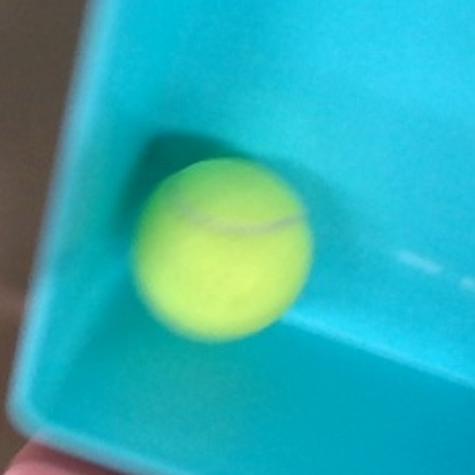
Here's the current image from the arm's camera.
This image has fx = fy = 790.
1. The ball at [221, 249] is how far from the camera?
26.6 cm
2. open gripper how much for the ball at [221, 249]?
6.3 cm
